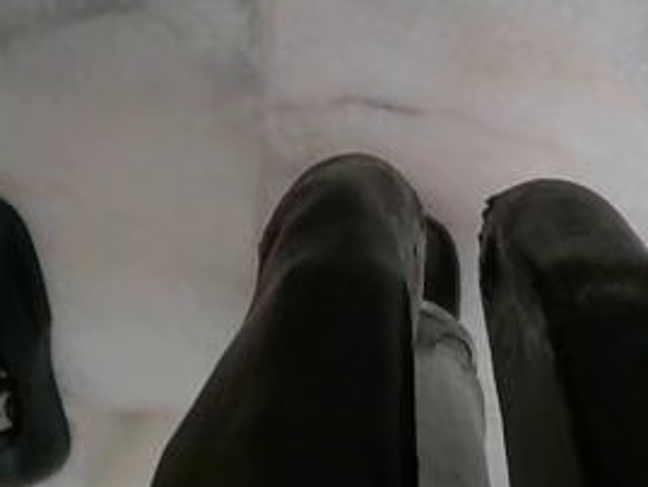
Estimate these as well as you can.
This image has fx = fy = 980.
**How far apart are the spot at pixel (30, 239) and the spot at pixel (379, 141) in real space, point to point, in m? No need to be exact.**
0.25m

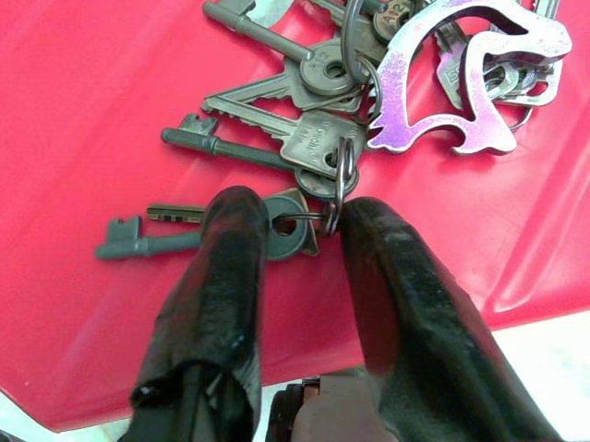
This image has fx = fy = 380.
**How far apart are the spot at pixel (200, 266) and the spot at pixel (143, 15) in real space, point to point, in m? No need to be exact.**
0.11m

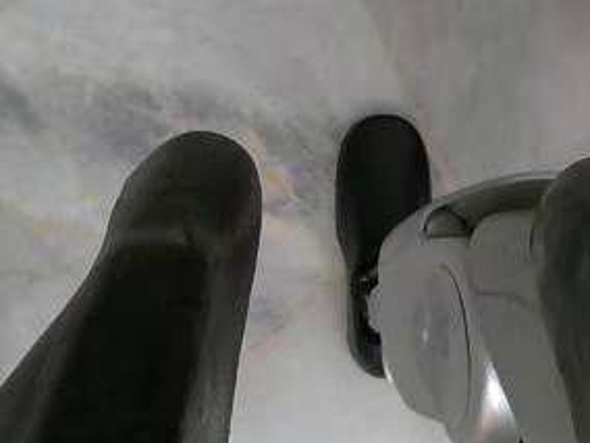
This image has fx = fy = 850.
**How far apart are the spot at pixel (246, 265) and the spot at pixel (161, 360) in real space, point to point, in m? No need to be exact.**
0.03m

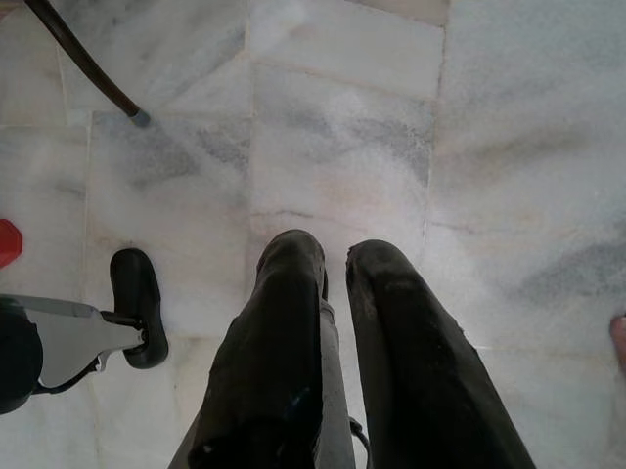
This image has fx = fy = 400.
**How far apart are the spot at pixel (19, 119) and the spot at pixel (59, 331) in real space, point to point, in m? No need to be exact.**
0.46m

